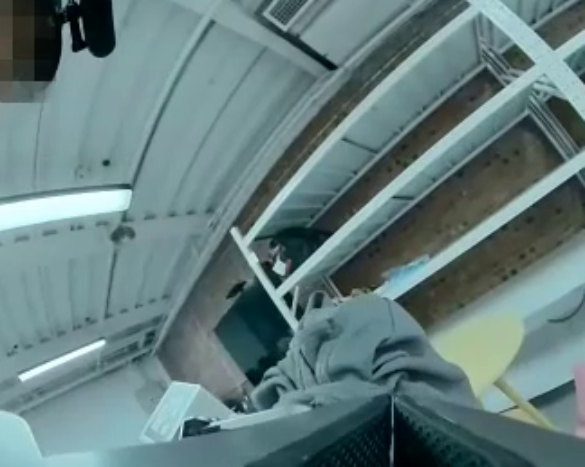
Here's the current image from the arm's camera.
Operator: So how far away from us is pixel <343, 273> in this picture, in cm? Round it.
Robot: I'd estimate 232 centimeters.
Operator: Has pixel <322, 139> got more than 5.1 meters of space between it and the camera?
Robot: nope
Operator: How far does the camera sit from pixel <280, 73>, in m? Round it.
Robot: Approximately 2.25 meters.
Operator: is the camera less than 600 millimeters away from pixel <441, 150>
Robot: nope
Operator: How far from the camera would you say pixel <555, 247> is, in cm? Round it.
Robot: Its depth is about 121 centimeters.
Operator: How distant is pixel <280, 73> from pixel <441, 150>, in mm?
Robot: roughly 1693 millimeters
